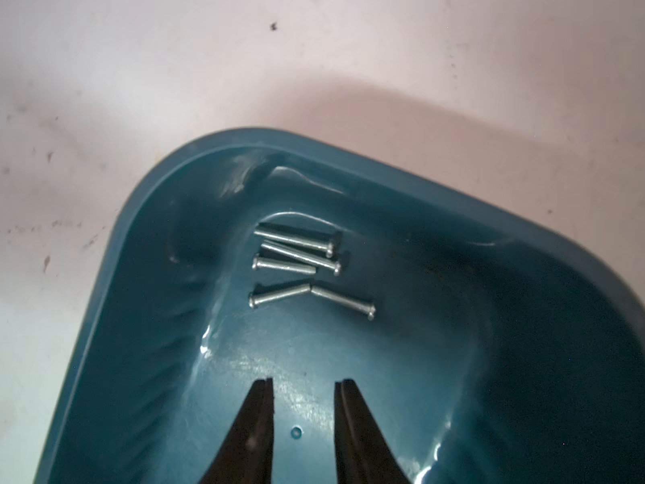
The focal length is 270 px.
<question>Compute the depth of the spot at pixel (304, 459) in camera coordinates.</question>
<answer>14.7 cm</answer>
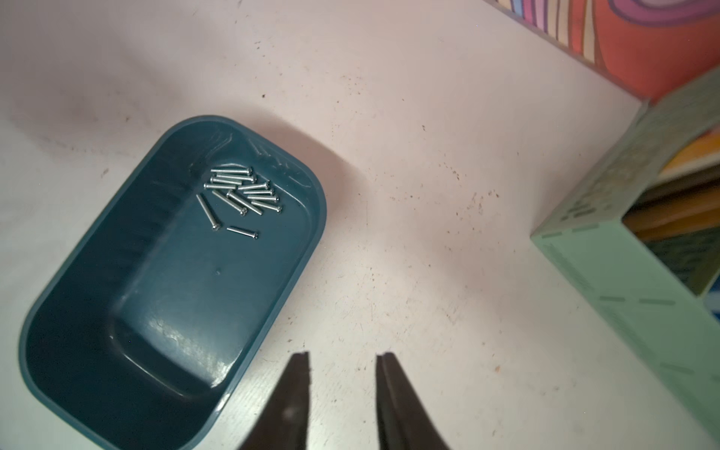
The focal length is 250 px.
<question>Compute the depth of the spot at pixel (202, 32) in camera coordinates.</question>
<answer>31.4 cm</answer>
